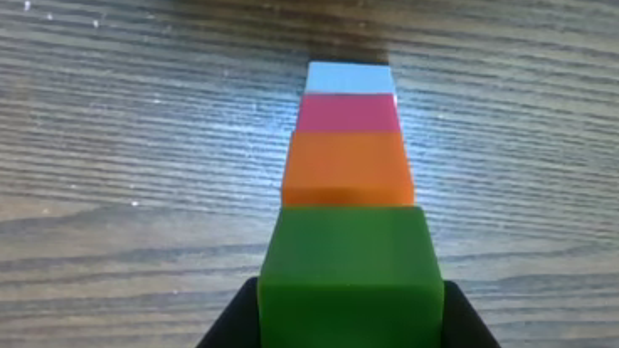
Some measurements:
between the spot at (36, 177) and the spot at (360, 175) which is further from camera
the spot at (36, 177)
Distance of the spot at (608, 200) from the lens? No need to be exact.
19 cm
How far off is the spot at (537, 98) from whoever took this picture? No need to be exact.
18 cm
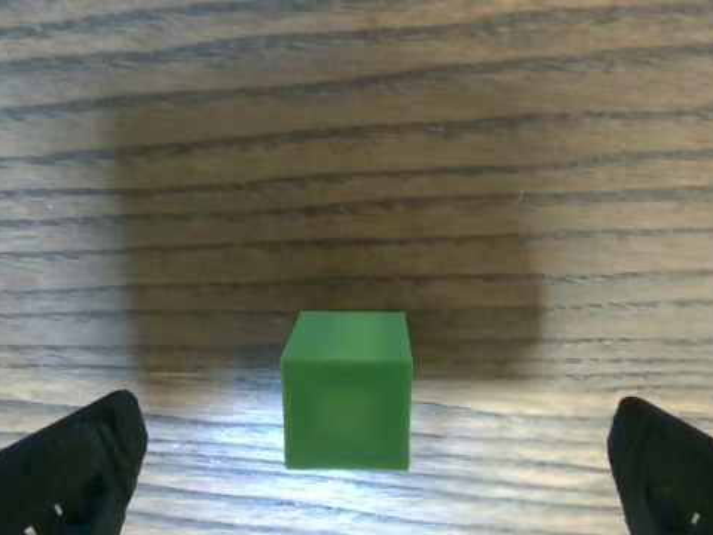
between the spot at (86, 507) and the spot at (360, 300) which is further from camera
the spot at (360, 300)
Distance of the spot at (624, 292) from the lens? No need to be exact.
12 cm
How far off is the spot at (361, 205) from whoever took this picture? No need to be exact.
12 cm
